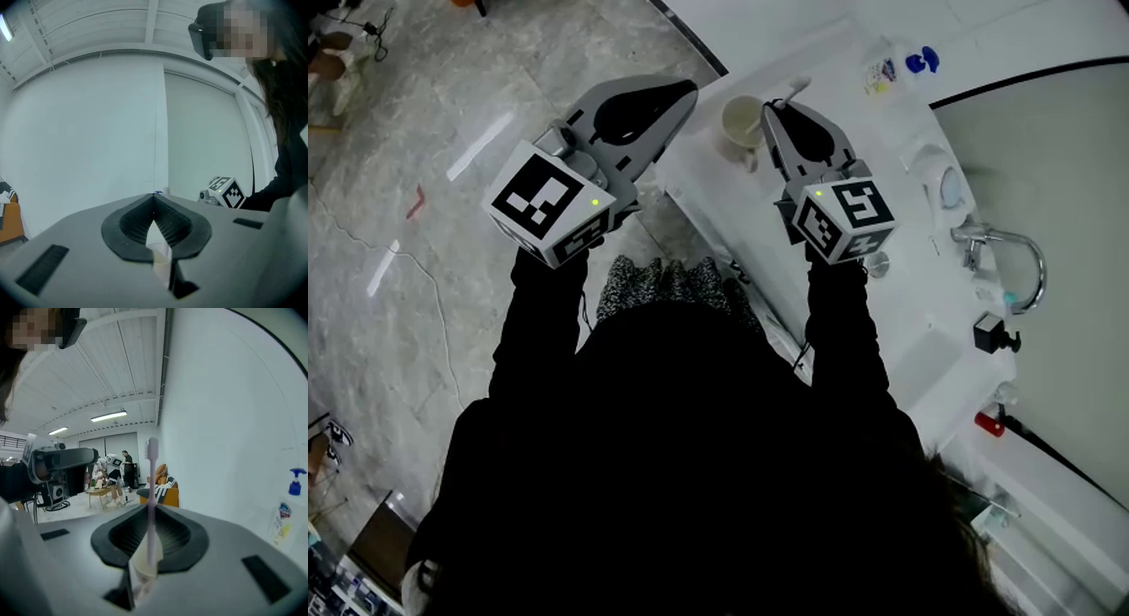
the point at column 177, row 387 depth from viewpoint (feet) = 3.3
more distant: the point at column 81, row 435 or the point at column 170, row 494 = point at column 81, row 435
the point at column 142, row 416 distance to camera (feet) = 11.2
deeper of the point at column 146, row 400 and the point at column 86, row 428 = point at column 86, row 428
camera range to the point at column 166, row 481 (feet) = 7.8
